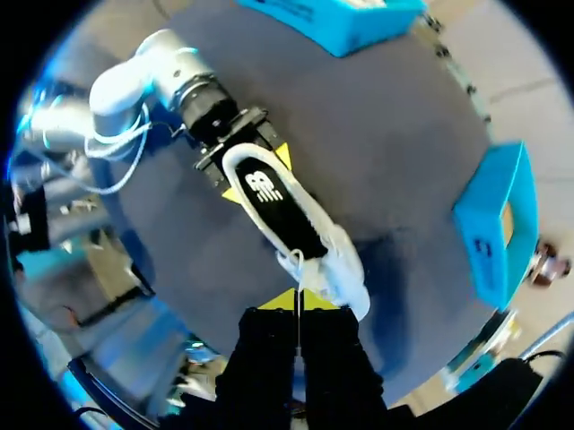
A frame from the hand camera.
the spot at (328, 175) z-depth ... 31.0 cm
the spot at (311, 301) camera distance ... 10.0 cm
further back: the spot at (219, 351) or the spot at (188, 148) ... The spot at (219, 351)
distance camera to the spot at (166, 101) ... 18.7 cm
the spot at (300, 61) depth ... 27.5 cm
Euclidean the spot at (311, 301)–the spot at (328, 175) ... 24.6 cm
lens-to-spot at (453, 236) distance ... 33.8 cm
